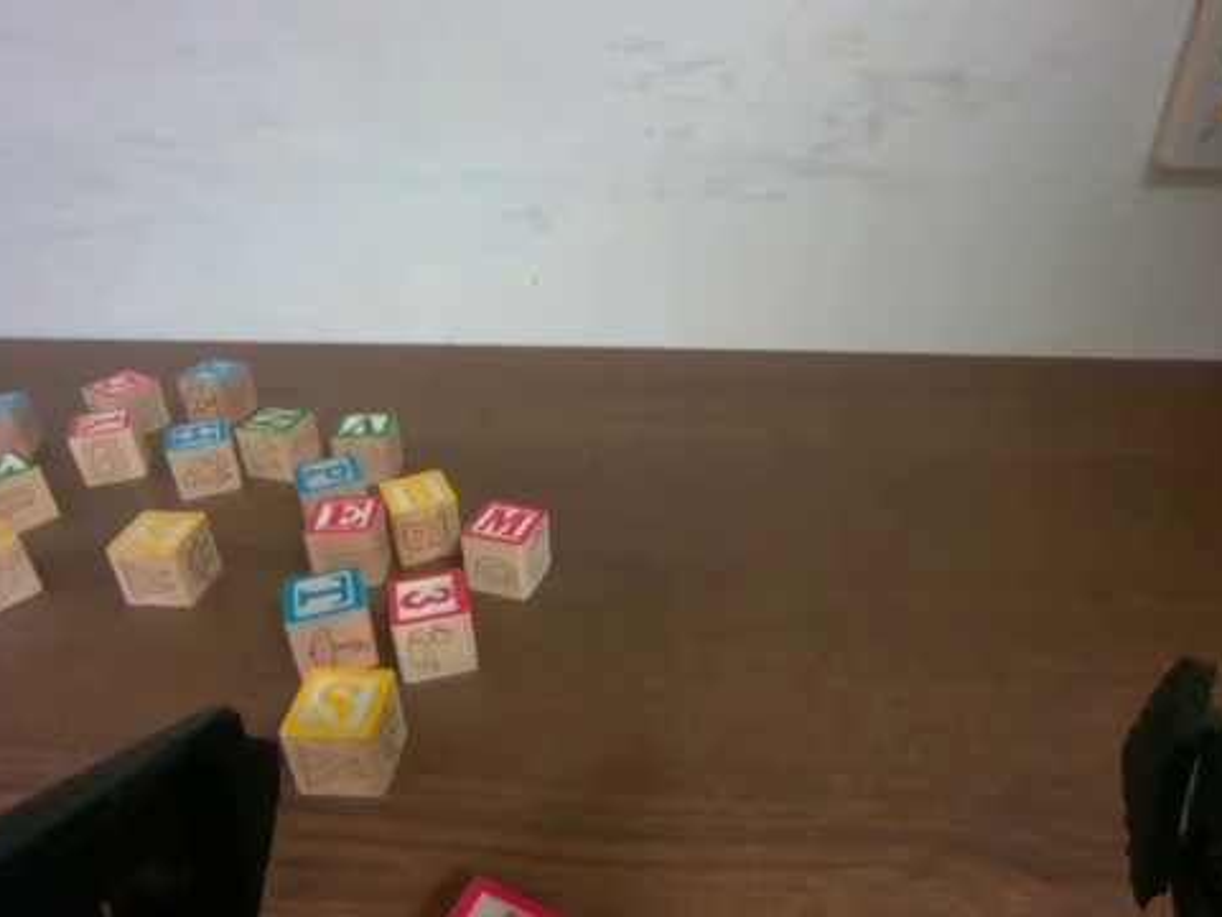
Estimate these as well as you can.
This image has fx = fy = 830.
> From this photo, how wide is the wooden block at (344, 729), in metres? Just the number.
0.042
